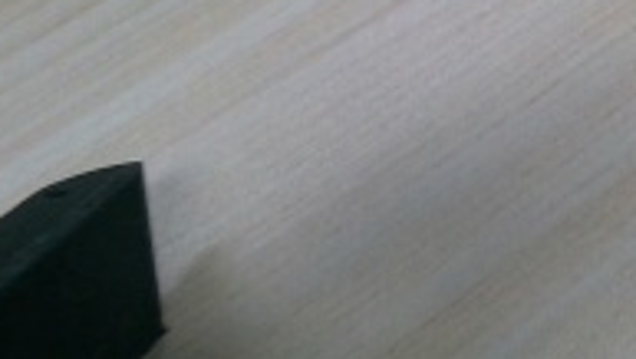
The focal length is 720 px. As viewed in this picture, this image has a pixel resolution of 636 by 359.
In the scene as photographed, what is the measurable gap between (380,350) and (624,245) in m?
0.038

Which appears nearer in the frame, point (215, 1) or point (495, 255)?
point (495, 255)

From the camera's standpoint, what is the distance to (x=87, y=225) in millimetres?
76

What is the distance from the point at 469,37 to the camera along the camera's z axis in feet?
0.377

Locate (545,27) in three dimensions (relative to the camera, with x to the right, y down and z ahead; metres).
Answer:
(0.038, -0.025, 0.114)

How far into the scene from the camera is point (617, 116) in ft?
0.347

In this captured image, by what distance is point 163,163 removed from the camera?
115 mm

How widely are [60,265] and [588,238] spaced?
2.68 inches

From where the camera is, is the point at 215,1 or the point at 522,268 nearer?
the point at 522,268

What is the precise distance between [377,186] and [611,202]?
0.114ft

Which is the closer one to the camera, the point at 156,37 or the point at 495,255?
the point at 495,255

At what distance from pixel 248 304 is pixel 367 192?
2.3cm

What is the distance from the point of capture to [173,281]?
0.352 ft

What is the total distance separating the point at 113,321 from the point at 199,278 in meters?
0.027

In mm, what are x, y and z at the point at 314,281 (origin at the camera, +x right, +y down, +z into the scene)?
(0, 14, 104)

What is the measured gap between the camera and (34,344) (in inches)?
2.71

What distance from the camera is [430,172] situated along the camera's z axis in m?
0.107

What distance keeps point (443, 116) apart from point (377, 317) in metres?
0.033

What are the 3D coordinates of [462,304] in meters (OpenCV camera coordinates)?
(0.020, 0.017, 0.099)

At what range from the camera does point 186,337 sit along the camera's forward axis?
104 millimetres

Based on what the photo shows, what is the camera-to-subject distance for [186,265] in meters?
0.108
